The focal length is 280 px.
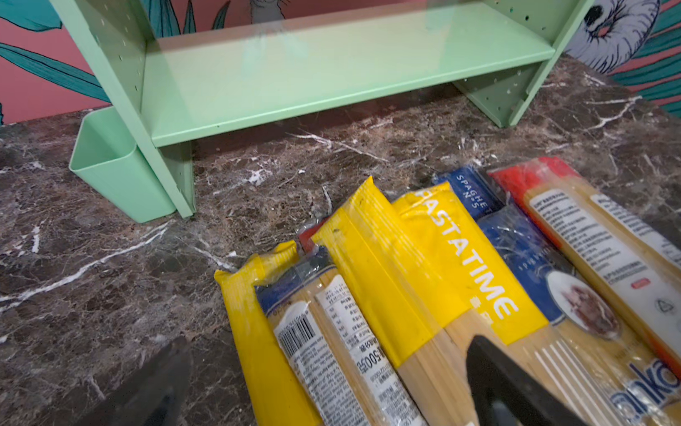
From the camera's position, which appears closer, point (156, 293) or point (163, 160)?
point (163, 160)

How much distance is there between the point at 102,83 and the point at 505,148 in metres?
0.497

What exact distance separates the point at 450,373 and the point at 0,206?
1.783ft

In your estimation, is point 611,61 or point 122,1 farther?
point 611,61

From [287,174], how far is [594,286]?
1.118ft

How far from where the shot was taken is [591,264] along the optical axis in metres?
0.257

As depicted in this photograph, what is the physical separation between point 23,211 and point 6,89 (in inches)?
9.70

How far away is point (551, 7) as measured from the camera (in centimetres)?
35.4

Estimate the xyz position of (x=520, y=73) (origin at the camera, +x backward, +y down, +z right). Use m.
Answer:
(-0.408, -0.191, 0.260)

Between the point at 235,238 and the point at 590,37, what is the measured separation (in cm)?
85.3

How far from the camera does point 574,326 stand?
0.242m

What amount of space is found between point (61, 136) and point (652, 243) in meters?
0.734

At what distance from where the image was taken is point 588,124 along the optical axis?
48.2 centimetres

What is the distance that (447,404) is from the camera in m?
0.198

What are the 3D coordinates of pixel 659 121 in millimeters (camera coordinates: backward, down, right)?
(-492, -146, 536)

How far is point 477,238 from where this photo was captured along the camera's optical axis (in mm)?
266

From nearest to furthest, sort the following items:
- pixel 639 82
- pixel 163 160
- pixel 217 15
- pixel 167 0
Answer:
pixel 163 160 < pixel 167 0 < pixel 217 15 < pixel 639 82

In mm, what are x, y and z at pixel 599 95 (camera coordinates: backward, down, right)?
(-529, -204, 477)

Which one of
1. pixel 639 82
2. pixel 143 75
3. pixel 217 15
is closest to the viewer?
pixel 143 75

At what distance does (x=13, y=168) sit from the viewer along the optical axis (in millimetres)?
376

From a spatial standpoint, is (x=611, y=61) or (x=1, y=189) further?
(x=611, y=61)

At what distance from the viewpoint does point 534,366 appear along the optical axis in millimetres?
218

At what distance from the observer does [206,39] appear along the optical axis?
0.343 meters
